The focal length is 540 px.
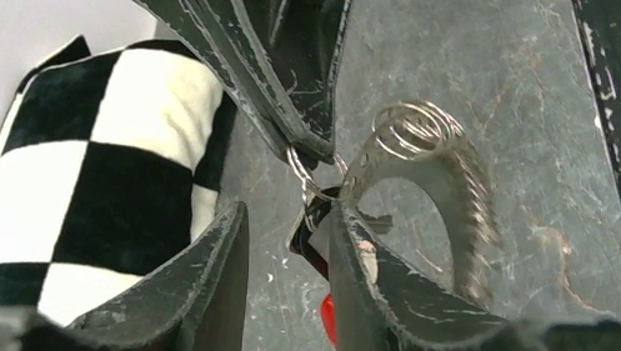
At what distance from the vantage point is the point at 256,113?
154 mm

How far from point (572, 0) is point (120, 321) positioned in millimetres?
535

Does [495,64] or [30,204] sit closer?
[495,64]

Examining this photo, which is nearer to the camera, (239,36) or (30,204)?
(239,36)

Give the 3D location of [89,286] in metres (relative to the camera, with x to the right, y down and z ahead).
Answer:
(-0.226, 0.113, 0.550)

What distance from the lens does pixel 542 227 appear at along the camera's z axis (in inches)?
17.42

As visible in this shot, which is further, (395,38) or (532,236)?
(395,38)

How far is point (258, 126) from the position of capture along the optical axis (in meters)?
0.15

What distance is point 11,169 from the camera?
645 millimetres

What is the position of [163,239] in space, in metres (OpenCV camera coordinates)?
(-0.168, 0.072, 0.613)

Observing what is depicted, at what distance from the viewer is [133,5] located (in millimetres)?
1028

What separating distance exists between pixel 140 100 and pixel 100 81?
6.3cm

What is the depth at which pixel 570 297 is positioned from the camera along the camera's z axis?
0.41 meters

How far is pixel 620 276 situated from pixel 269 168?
0.40 metres

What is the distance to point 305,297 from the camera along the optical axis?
0.56 metres

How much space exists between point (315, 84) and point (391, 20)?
0.50 metres

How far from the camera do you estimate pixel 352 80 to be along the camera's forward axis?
638 mm
